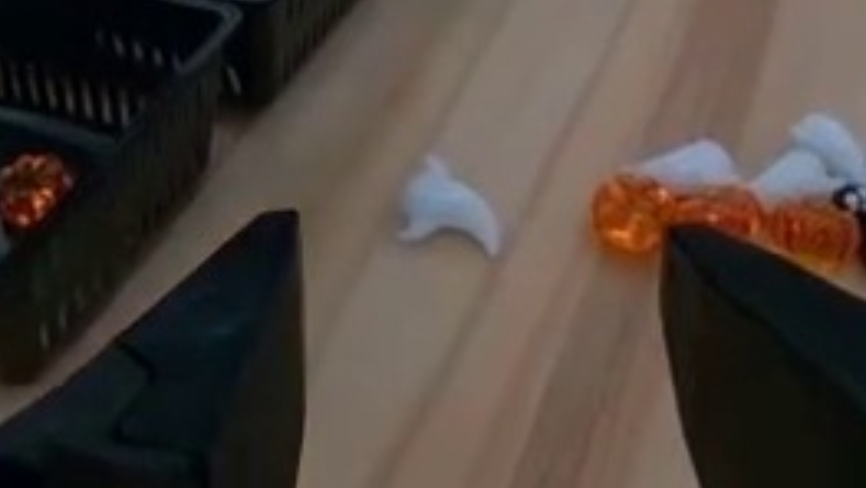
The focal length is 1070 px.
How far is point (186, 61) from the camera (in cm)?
29.9
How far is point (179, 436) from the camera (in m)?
0.063
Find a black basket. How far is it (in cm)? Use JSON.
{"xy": [70, 70], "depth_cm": 32.3}
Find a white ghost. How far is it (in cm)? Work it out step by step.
Pixel: (442, 209)
Edges: (402, 196), (493, 211)
Size in pixels = √((493 − 402)² + (211 − 196)²) = 92 px
True size ≈ 2.5 cm
Distance from the camera = focal length × true size ÷ size in pixels = 1070 × 2.5 ÷ 92 = 29.1 cm
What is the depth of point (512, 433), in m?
0.242
